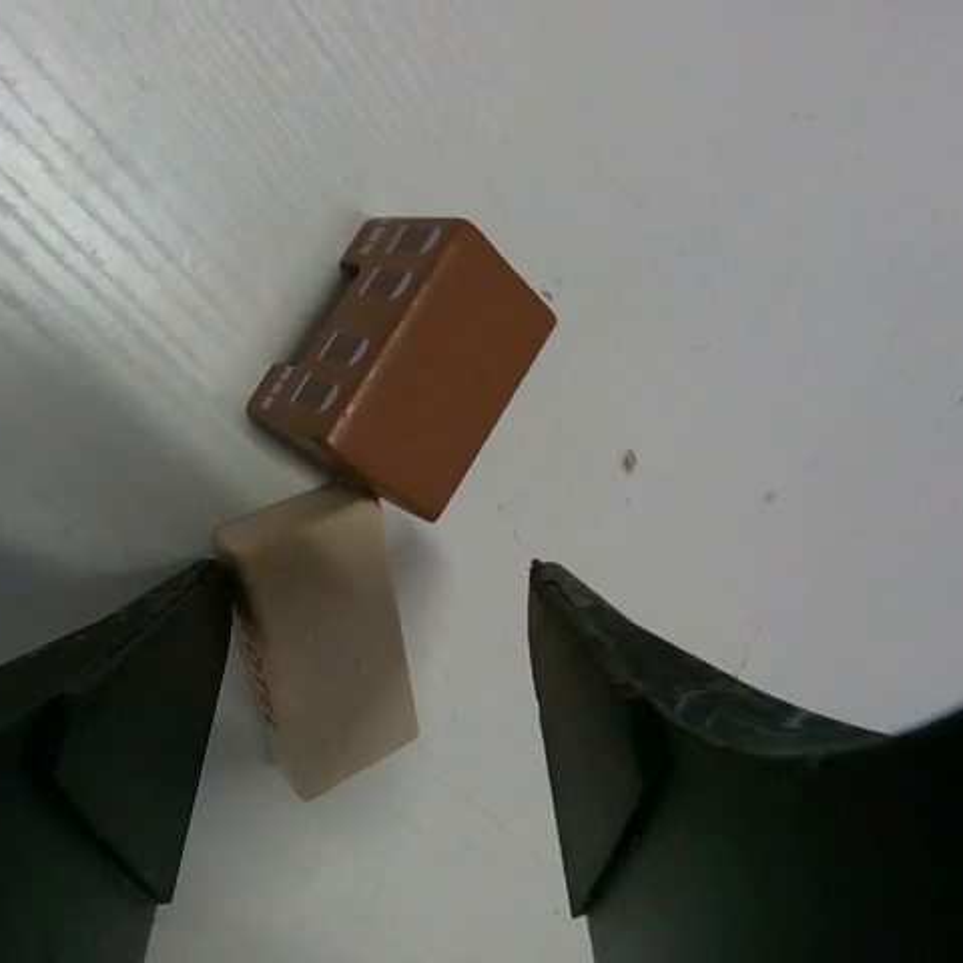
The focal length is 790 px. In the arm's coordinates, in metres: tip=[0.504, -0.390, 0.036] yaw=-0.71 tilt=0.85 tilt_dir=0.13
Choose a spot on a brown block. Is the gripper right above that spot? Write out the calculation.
Brown block: at (408, 364)
Where the gripper would land: (365, 572)
Gap right in the image ≈ 0.000 m
Gap up in the image ≈ 0.042 m
Image right, in the arm's axes = (cos(yaw), sin(yaw)) = (cos(-0.71), sin(-0.71)) = (0.758, -0.652)
Image up, in the arm's axes = (-sin(yaw), cos(yaw)) = (0.652, 0.758)
Move = gap right × image right + gap up × image up = 0.000 × (0.758, -0.652) + 0.042 × (0.652, 0.758) = (0.027, 0.032) m
New position = tip + move = (0.504, -0.390) + (0.027, 0.032) = (0.531, -0.358) m
Distance to move = √(0.027² + 0.032²) = 0.042 m
Lined up (within 0.02 m)? 0.042 ≥ 0.02, so no
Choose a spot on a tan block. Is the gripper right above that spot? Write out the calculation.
Tan block: at (322, 643)
Where the gripper would land: (365, 572)
Gap right in the image ≈ -0.009 m
Gap up in the image ≈ -0.012 m
Image right, in the arm's axes = (cos(yaw), sin(yaw)) = (cos(-0.71), sin(-0.71)) = (0.758, -0.652)
Image up, in the arm's axes = (-sin(yaw), cos(yaw)) = (0.652, 0.758)
Move = gap right × image right + gap up × image up = -0.009 × (0.758, -0.652) + (-0.012) × (0.652, 0.758) = (-0.015, -0.003) m
New position = tip + move = (0.504, -0.390) + (-0.015, -0.003) = (0.489, -0.393) m
Distance to move = √((-0.015)² + (-0.003)²) = 0.015 m
Lined up (within 0.02 m)? 0.015 < 0.02, so yes
